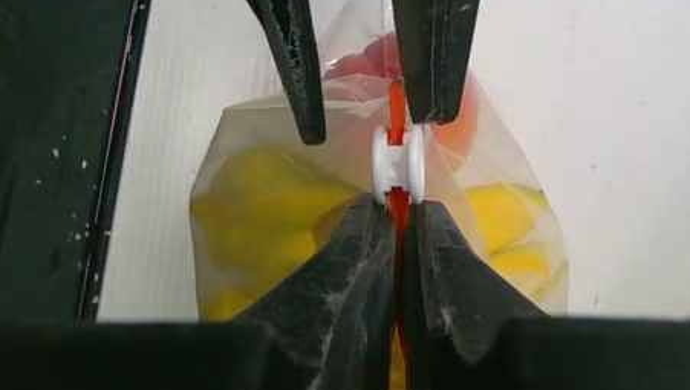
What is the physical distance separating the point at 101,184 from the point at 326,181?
236mm

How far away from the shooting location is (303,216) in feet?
0.54

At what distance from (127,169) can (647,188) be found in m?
0.35

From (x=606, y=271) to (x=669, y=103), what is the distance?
14.3cm

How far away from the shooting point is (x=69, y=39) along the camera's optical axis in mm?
366

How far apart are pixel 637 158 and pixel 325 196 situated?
0.37m

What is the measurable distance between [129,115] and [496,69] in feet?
0.77

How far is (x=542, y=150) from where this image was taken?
0.44 meters

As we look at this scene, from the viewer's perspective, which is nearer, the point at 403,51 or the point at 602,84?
the point at 403,51

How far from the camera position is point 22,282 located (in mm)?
348

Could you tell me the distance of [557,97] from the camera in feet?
1.47

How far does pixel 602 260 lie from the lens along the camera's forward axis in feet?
1.44

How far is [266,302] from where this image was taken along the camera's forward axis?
0.09 m

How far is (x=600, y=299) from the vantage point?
1.427 feet

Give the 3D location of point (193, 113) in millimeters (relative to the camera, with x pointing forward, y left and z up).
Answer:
(382, 85, 47)

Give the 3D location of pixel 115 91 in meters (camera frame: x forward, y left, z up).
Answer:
(0.371, 0.125, 0.058)

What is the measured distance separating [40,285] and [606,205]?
348mm

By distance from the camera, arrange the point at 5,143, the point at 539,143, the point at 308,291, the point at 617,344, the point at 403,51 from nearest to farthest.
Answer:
the point at 617,344, the point at 308,291, the point at 403,51, the point at 5,143, the point at 539,143

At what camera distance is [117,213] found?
36.5cm

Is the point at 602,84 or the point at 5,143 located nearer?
the point at 5,143

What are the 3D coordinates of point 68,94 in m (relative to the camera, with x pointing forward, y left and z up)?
(0.363, 0.146, 0.054)

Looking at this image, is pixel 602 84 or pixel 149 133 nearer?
pixel 149 133

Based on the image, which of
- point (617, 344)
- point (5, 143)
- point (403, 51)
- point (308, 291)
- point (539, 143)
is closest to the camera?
point (617, 344)
